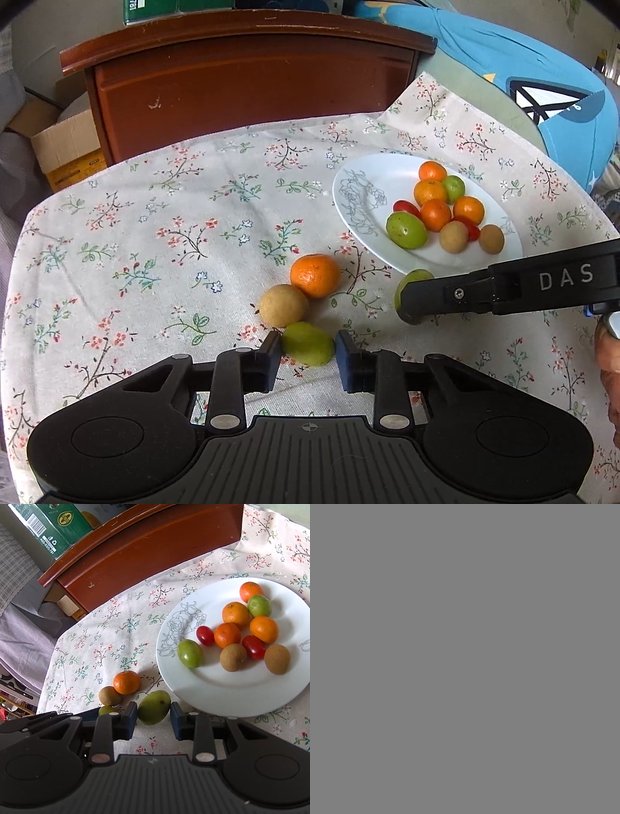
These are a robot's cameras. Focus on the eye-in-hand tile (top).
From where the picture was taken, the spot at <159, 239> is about 8.6 inches away.
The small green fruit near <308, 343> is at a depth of 5.9 inches.
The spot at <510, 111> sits 10.7 inches from the camera.
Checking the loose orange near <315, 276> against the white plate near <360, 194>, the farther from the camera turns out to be the white plate.
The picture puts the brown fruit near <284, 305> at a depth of 6.6 inches.
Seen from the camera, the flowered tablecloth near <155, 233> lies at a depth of 8.8 inches.
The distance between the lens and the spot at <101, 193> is 9.7 inches.
